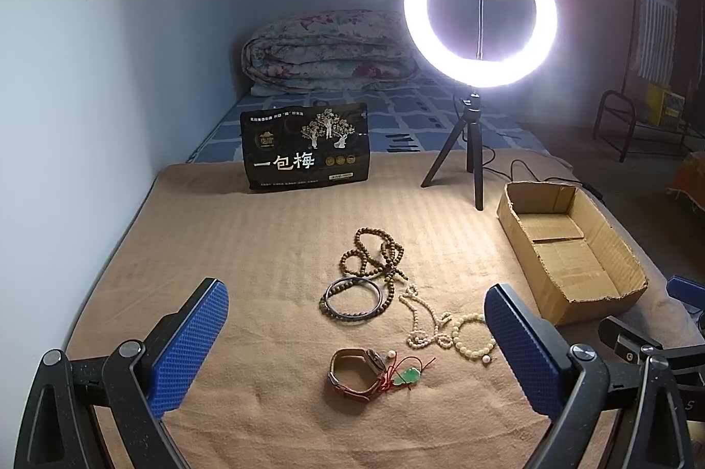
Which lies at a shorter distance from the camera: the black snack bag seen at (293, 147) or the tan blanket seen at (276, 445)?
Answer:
The tan blanket
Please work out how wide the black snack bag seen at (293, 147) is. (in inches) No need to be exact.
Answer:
Approx. 6 in
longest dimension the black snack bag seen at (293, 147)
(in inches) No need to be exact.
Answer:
Approx. 9 in
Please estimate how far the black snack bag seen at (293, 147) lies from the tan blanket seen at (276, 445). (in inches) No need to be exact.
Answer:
Approx. 19 in
